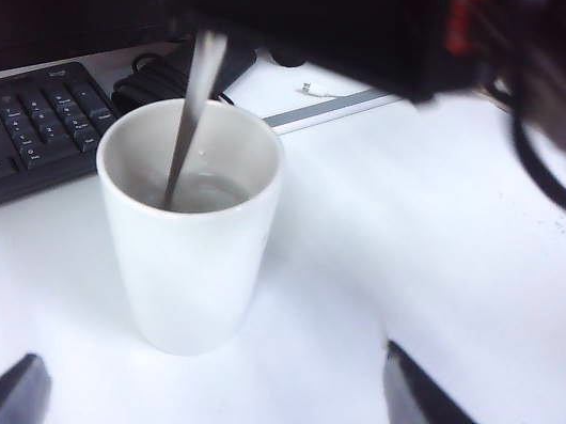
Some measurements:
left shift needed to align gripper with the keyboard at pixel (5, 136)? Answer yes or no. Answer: yes
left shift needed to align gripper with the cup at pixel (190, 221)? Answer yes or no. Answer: yes
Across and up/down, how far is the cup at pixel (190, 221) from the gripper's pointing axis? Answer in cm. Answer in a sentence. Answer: In the end effector's frame, pointing the fingers straight at the cup at pixel (190, 221) calls for a shift of 1.7 centimeters left and 2.7 centimeters down.
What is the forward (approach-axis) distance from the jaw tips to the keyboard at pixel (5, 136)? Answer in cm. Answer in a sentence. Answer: The gripper's remaining advance to be level with the keyboard at pixel (5, 136) is 24.6 centimeters.
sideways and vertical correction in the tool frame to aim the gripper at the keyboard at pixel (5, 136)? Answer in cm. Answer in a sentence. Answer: The in-plane displacement from the gripper axis to the keyboard at pixel (5, 136) amounts to 17.2 centimeters left and 6.7 centimeters down.
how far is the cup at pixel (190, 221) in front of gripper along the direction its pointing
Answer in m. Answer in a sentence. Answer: The gripper's remaining advance to be level with the cup at pixel (190, 221) is 0.085 meters.
